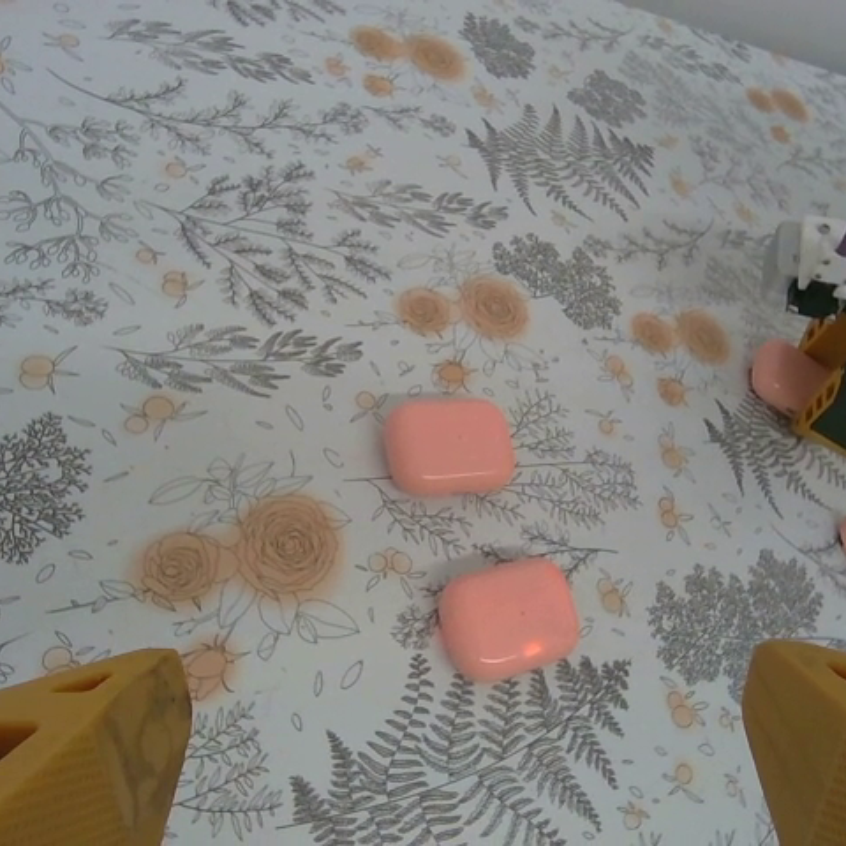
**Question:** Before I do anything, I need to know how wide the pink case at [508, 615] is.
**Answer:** About 6.0 centimetres.

